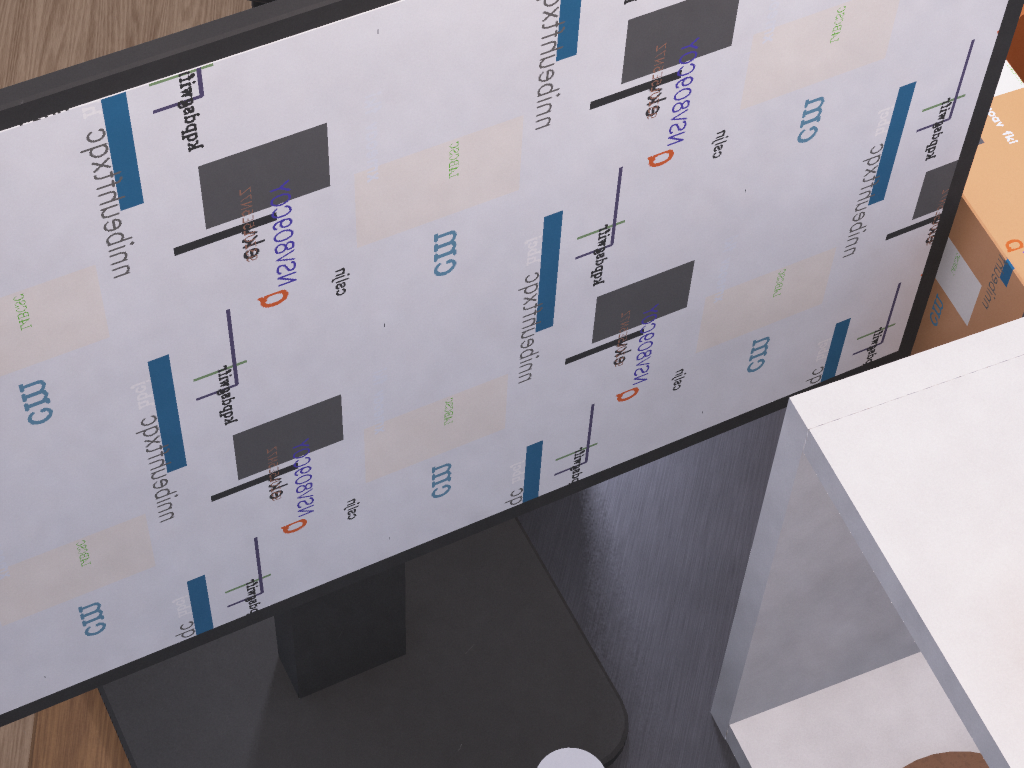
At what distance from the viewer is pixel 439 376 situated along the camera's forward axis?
828 millimetres

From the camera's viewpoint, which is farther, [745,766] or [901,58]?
[745,766]

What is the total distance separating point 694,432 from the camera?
96.3 cm

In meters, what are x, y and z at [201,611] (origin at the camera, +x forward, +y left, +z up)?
(0.884, 0.127, -0.093)

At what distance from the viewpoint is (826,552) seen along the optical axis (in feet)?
2.93

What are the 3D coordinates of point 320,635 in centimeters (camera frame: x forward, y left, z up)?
(97.0, 8.6, -11.3)

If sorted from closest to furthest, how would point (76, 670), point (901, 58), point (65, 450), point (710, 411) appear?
point (65, 450) < point (901, 58) < point (76, 670) < point (710, 411)

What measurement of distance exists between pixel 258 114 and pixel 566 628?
436 mm

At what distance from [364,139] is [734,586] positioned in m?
0.44

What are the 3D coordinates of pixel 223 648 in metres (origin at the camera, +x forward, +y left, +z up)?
(1.024, 0.137, -0.126)

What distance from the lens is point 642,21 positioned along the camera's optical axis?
28.18 inches

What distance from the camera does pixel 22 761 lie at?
1.74 metres

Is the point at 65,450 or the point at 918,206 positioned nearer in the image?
the point at 65,450

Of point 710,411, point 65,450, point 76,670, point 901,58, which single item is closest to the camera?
point 65,450

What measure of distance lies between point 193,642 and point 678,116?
311 millimetres

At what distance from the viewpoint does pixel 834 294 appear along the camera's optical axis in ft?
3.03

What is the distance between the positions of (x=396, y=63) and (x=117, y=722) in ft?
1.44

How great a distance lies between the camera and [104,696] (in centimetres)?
100.8

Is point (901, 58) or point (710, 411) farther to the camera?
point (710, 411)

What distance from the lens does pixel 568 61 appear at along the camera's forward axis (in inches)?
28.11

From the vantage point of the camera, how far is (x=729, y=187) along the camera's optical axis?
0.82 meters

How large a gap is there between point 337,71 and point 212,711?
16.93 inches

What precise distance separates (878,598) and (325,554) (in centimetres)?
24.9
